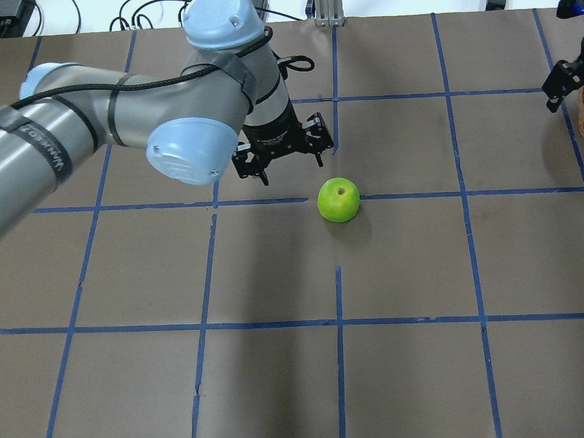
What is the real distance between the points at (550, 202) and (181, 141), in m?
0.722
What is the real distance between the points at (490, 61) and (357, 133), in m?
0.348
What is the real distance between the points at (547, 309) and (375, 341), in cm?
30.1
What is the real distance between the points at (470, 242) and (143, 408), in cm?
63.5
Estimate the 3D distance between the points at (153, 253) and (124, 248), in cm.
5.8
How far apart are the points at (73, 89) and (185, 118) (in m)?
0.115
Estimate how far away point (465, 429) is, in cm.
70.4
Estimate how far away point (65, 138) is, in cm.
40.0
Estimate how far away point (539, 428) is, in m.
0.704
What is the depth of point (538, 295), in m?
0.787
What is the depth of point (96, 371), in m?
0.772
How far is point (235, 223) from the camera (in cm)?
87.4
